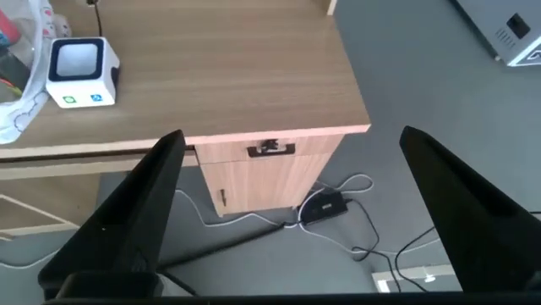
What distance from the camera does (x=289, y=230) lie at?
3.920ft

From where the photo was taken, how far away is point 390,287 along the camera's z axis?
3.673 ft

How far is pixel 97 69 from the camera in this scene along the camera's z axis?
1.544ft

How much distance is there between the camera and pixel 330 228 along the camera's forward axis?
47.99 inches
